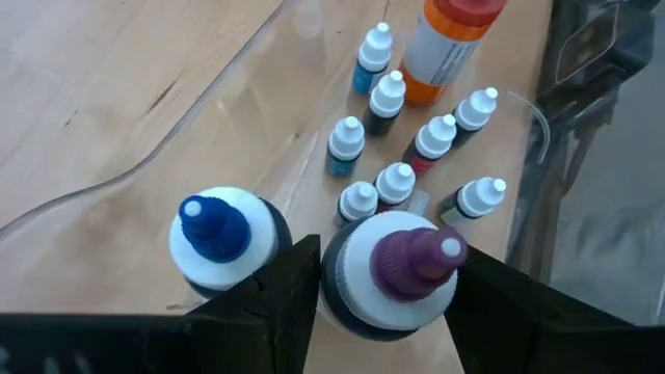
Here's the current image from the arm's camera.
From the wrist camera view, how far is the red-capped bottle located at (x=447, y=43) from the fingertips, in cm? 12.2 cm.
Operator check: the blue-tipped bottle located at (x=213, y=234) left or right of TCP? Left.
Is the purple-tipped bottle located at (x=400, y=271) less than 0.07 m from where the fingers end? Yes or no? Yes.
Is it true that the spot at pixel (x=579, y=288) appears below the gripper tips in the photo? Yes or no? Yes.
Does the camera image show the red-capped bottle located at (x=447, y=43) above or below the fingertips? Above.
